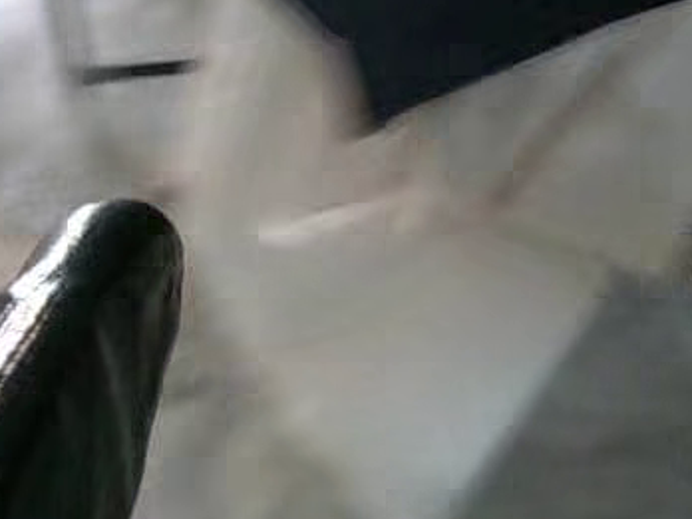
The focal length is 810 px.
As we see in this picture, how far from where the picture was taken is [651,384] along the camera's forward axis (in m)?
0.89

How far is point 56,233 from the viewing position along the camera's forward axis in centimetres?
8.8

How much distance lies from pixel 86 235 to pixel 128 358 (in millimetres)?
14

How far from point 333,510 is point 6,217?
0.46m

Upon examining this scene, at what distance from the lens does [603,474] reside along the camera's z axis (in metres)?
0.84

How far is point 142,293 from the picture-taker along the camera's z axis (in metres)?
0.09

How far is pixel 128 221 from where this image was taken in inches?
3.55

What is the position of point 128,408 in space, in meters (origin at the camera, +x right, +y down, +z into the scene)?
(-0.022, 0.015, 0.085)

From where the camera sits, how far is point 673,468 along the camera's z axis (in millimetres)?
847

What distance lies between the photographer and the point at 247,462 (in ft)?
2.60

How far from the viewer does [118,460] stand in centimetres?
8.3

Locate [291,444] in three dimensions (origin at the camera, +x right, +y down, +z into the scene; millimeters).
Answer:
(-52, 181, 809)

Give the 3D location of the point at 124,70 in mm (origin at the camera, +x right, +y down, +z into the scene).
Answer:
(-265, -227, 974)

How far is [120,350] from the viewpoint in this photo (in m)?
0.08
